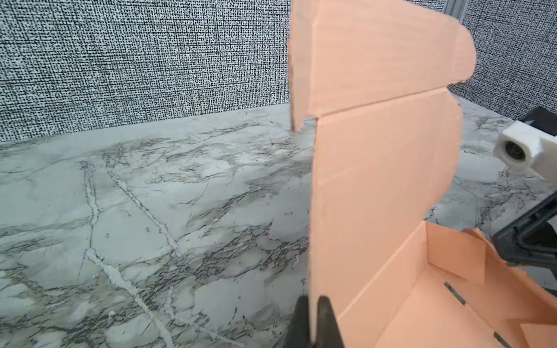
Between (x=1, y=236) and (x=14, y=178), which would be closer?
(x=1, y=236)

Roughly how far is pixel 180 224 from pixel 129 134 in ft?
0.694

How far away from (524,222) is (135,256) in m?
0.322

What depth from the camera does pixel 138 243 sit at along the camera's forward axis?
0.910ft

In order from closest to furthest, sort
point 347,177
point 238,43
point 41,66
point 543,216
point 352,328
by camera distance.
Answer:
point 347,177, point 352,328, point 543,216, point 41,66, point 238,43

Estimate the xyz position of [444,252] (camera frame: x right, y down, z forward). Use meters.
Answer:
(0.134, 0.059, 0.208)

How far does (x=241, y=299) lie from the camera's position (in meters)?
0.234

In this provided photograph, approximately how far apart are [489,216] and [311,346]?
0.341m

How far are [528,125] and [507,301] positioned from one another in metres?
0.136

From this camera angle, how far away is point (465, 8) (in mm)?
621

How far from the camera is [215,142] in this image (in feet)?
1.391

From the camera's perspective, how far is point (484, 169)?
38.2 cm

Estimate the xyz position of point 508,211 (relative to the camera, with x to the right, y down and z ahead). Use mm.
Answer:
(290, 44, 315)

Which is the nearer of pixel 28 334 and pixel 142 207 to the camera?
pixel 28 334

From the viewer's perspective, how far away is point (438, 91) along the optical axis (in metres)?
0.127

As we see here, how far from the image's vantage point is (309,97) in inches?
2.79

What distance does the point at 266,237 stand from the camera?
28.3cm

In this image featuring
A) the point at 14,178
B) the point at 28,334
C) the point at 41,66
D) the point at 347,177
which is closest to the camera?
the point at 347,177

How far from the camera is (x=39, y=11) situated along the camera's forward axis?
383 mm

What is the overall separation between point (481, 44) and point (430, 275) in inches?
26.43

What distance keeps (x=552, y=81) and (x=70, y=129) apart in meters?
0.912

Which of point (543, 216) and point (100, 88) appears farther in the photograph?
point (100, 88)

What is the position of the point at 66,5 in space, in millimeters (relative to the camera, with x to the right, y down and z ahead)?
(-284, -215, 388)
